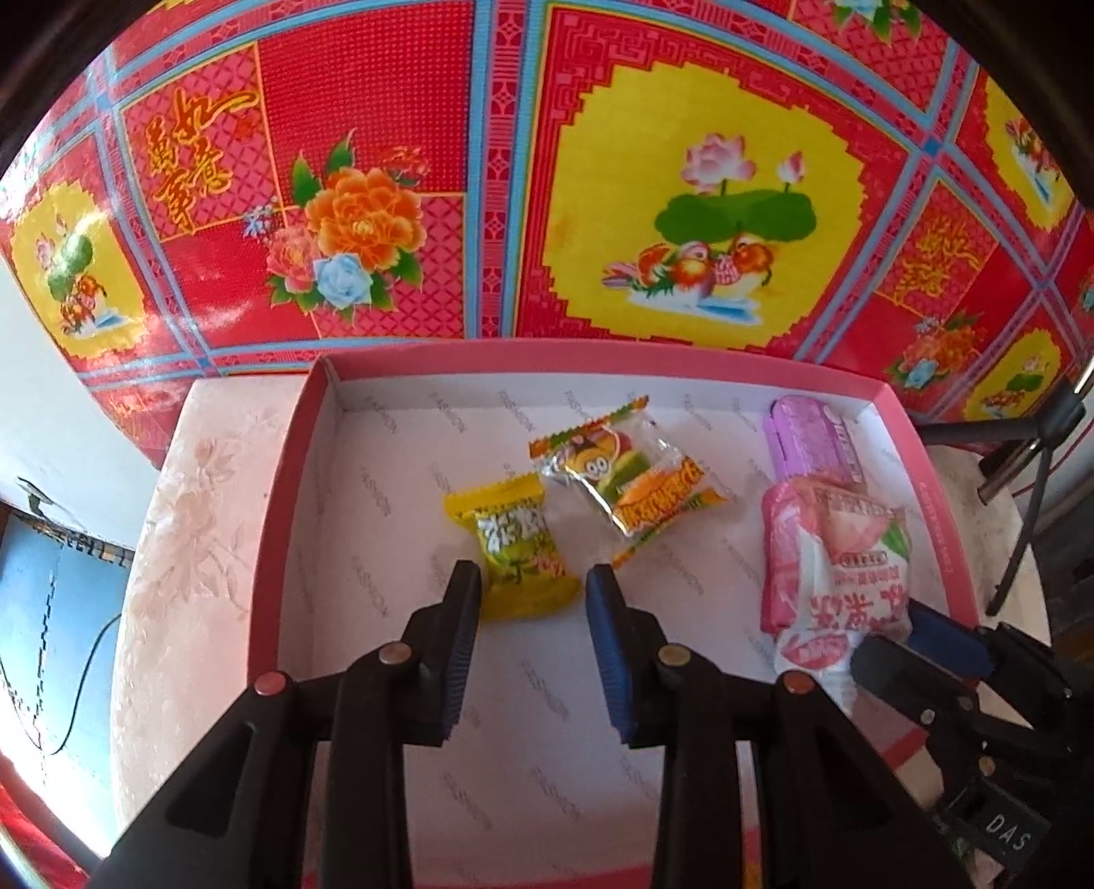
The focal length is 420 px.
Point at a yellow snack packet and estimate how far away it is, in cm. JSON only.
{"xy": [530, 581], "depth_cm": 11.2}
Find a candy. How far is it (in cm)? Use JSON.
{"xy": [632, 473], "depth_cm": 12.9}
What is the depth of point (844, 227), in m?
0.100
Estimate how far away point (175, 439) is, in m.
0.144
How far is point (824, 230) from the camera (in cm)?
10.3
